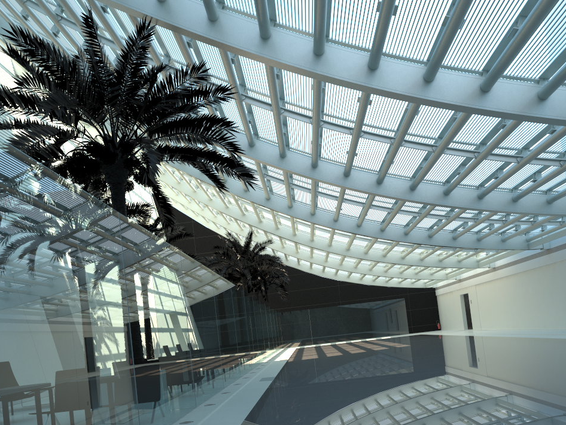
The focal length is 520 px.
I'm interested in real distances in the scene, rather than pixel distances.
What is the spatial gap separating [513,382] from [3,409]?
22.3 feet

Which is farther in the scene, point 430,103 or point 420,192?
point 420,192

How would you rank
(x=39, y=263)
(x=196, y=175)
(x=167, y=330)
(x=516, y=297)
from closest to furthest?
(x=39, y=263) < (x=167, y=330) < (x=196, y=175) < (x=516, y=297)

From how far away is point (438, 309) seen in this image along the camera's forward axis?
38367mm

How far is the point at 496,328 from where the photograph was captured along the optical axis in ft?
88.1

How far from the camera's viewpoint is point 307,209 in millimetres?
21368

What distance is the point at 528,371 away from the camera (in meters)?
8.43

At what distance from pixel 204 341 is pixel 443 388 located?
14.8 feet

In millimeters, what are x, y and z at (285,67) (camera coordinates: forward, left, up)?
(9608, -51, 2443)

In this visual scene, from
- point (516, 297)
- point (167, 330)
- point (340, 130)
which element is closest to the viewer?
point (167, 330)

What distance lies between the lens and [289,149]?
15.7 meters

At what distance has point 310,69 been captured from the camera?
942 cm

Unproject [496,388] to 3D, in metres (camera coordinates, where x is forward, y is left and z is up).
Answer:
(6.93, -2.99, -2.43)

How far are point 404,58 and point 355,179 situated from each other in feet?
19.7

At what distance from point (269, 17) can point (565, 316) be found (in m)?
16.4

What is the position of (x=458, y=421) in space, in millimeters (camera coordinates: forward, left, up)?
(5038, -1798, -2119)

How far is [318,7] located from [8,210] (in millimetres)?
5837

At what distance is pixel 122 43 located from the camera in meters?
12.7

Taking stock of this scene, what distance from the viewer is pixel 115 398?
4996 mm

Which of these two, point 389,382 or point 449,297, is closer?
point 389,382

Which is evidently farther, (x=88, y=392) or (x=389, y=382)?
(x=389, y=382)

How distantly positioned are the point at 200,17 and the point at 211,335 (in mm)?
5843

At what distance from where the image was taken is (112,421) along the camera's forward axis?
15.9 feet
